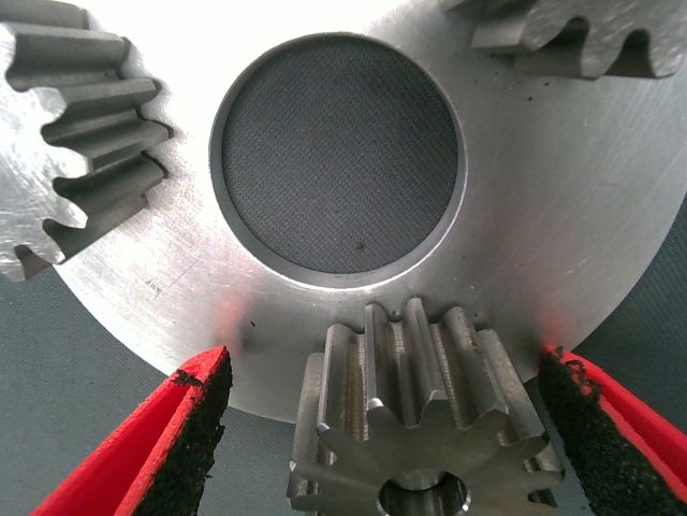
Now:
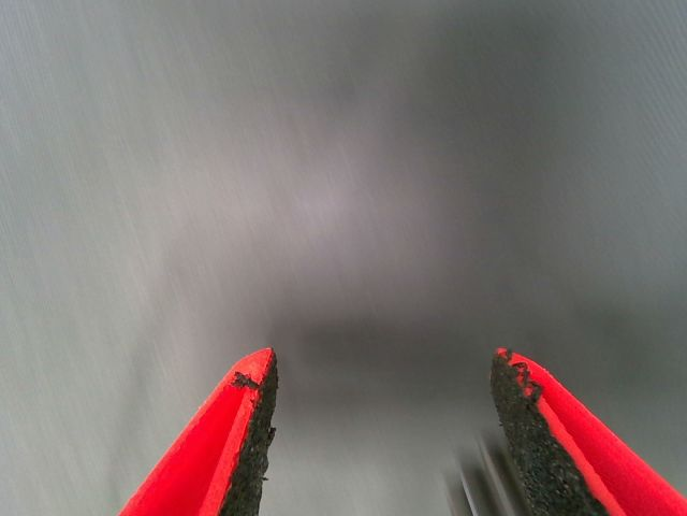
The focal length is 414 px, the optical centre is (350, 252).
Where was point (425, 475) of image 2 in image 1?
out of view
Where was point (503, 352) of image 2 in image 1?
on the gripper
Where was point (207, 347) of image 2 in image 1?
out of view
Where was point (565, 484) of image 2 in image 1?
on the gripper
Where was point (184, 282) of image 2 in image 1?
out of view
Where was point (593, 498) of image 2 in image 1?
on the gripper
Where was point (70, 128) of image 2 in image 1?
out of view
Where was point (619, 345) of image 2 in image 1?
out of view
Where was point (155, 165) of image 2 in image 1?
out of view
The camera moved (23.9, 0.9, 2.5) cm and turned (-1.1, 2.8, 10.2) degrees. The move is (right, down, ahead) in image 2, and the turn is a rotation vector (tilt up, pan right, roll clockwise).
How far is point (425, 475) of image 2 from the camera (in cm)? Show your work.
In image 1: out of view, so can't triangulate
Depth by eye ≈ 13.6 cm
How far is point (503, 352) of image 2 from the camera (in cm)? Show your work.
In image 1: it moves with the camera, so can't triangulate
Depth by eye ≈ 8.9 cm
